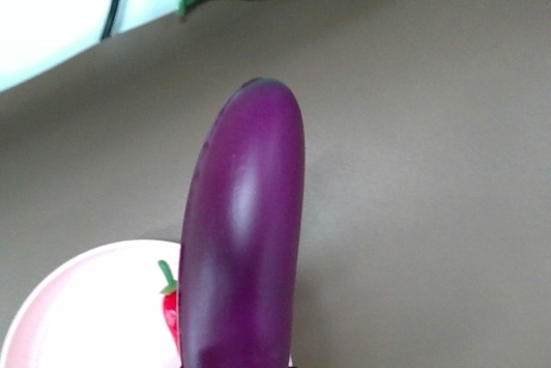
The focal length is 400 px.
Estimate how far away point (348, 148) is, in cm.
29.0
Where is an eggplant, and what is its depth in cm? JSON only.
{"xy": [242, 216], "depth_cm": 10.9}
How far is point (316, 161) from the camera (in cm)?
29.0
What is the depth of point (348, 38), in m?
0.29
